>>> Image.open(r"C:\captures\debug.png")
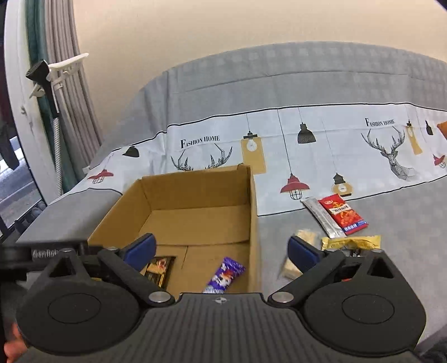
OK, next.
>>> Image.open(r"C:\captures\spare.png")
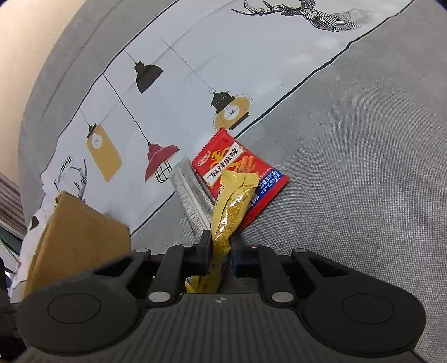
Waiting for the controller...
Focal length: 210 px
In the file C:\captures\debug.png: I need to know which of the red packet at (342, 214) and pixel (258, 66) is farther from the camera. pixel (258, 66)
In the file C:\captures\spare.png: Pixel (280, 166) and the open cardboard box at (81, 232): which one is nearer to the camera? pixel (280, 166)
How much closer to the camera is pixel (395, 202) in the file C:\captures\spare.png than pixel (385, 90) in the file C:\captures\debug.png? 425 millimetres
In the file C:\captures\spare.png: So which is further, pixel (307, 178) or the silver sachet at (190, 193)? the silver sachet at (190, 193)
